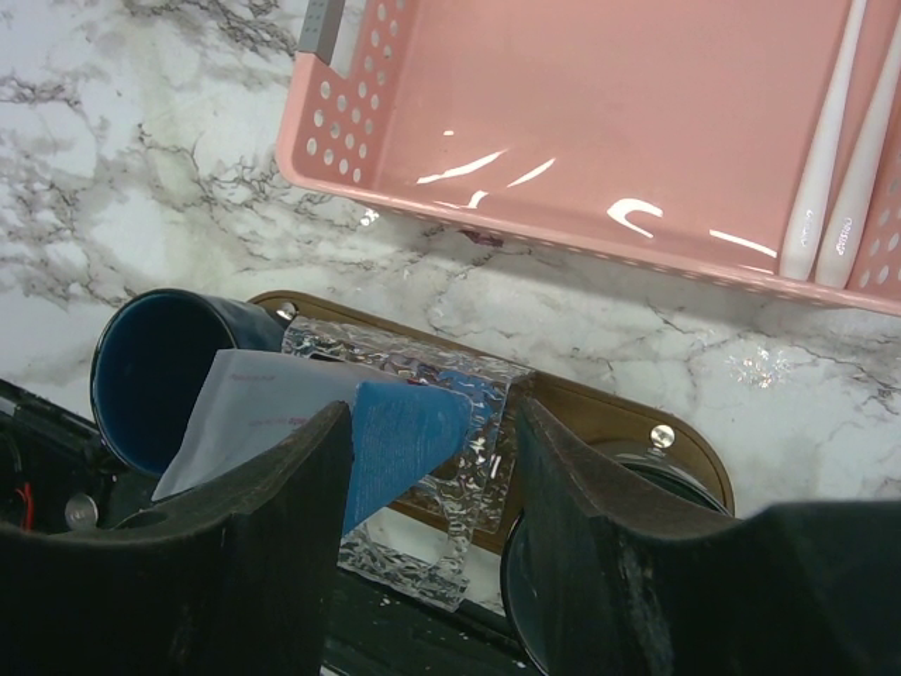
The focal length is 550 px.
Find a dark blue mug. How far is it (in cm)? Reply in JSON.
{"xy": [158, 345], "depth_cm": 28.6}
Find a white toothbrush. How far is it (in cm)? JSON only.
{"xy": [808, 211], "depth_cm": 27.4}
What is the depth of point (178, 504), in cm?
8.2
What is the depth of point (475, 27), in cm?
32.9
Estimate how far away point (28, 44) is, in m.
0.431
